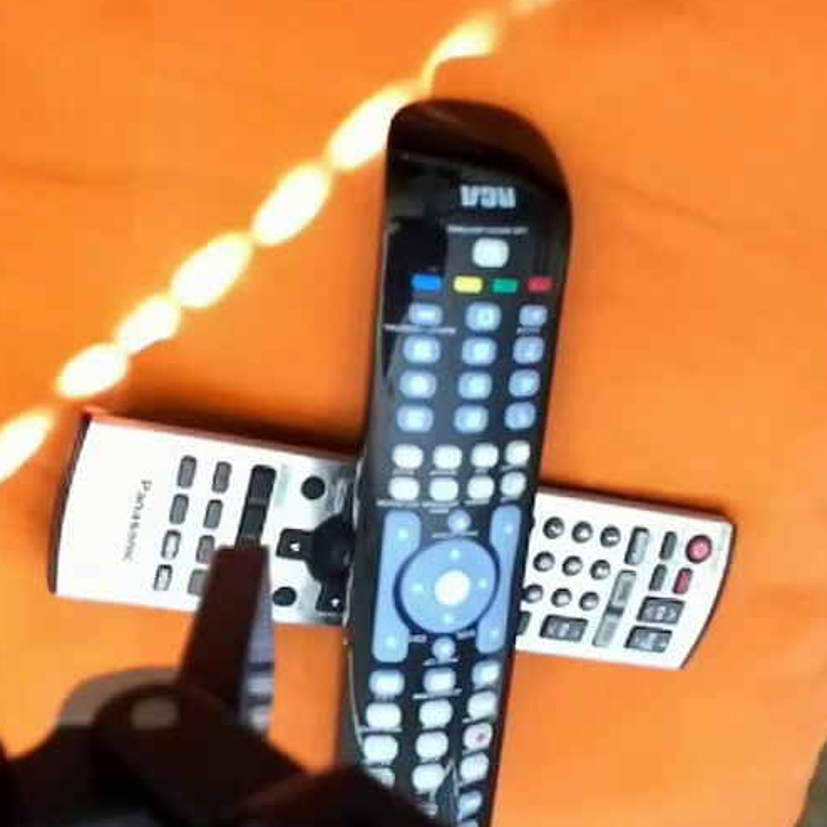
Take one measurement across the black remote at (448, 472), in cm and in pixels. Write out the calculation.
True size: about 4.2 cm
Edges: (359, 463), (537, 481)
Size in pixels = sqrt((537 - 359)^2 + (481 - 463)^2) = 179 px
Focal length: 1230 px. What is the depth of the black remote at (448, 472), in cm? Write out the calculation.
Depth = focal length * true size / size in pixels = 1230 * 4.2 / 179 = 28.9 cm
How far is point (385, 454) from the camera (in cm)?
27.6
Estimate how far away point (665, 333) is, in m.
0.325
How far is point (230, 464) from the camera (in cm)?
31.2
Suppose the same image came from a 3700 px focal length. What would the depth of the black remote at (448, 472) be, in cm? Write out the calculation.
Depth = focal length * true size / size in pixels = 3700 * 4.2 / 179 = 86.8 cm
